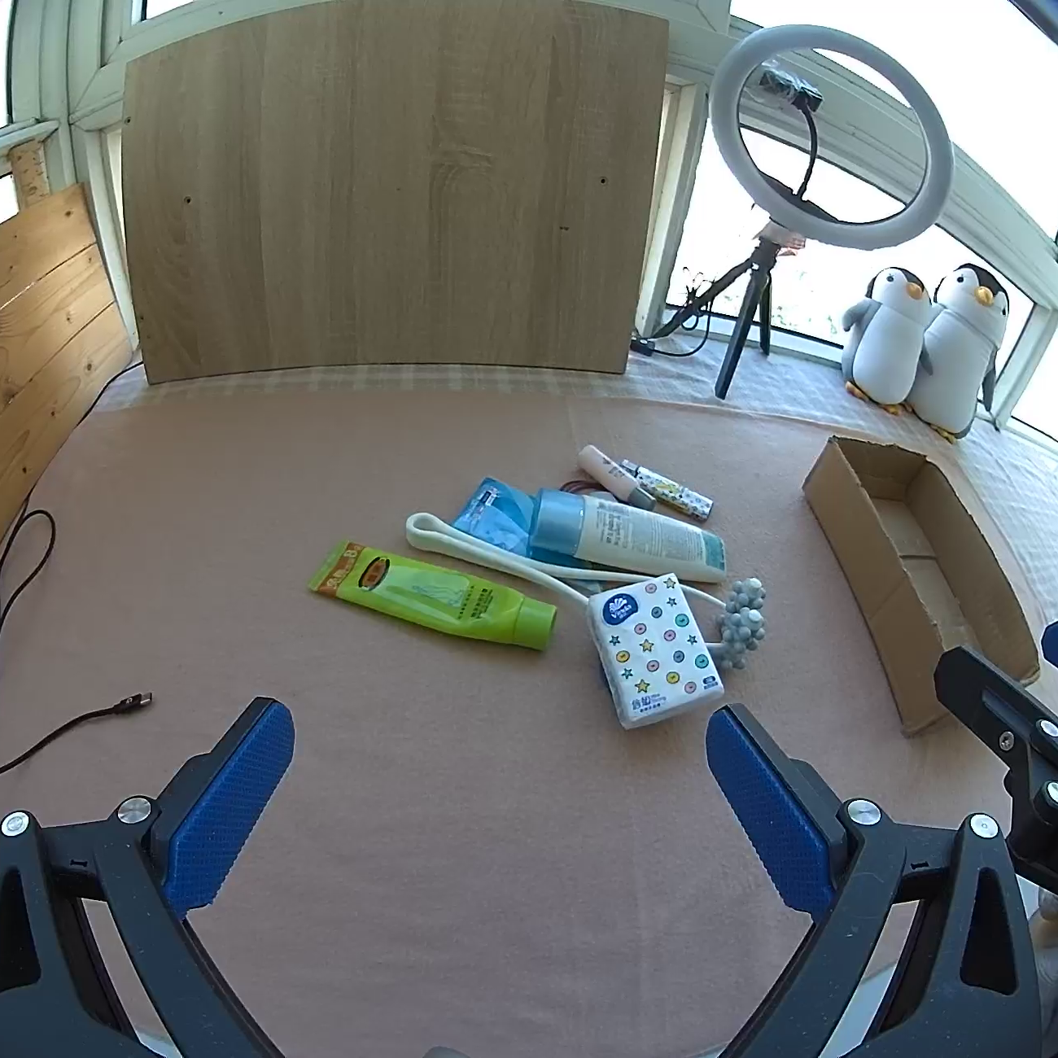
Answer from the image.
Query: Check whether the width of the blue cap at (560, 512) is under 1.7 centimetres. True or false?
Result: false
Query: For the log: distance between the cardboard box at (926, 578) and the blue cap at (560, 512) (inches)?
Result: 14.6 inches
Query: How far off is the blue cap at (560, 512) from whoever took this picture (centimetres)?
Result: 31.4 centimetres
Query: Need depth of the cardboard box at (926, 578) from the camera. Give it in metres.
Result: 0.348 metres
